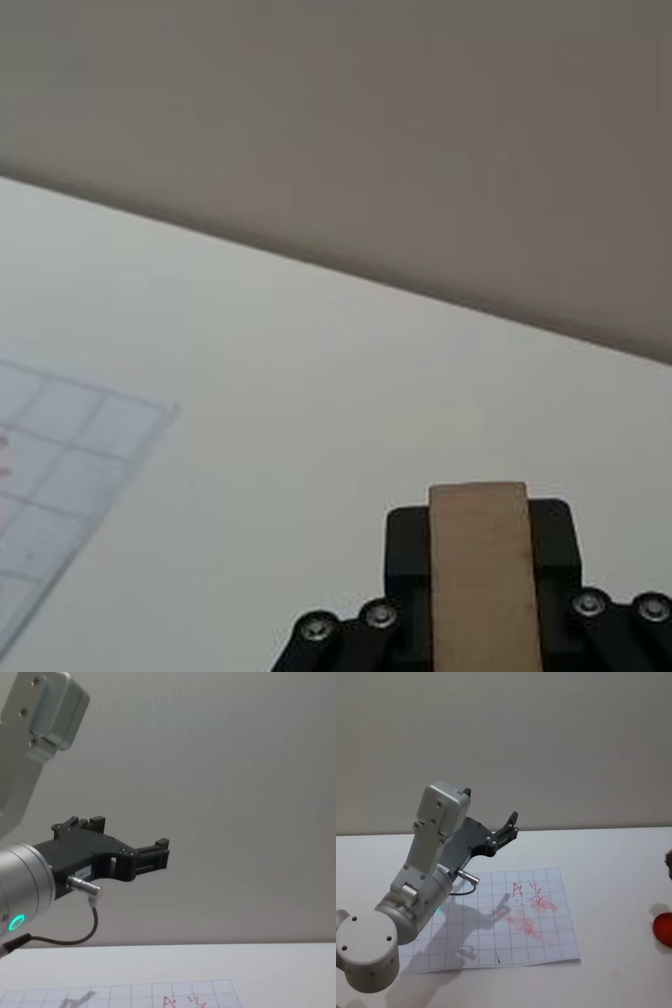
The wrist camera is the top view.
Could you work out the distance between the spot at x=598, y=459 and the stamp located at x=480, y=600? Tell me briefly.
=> About 243 mm apart.
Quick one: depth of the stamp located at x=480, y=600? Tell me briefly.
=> I'd estimate 149 mm.
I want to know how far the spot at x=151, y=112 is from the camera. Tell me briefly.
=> Close to 457 mm.
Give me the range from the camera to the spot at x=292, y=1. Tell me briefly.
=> 378 mm or so.
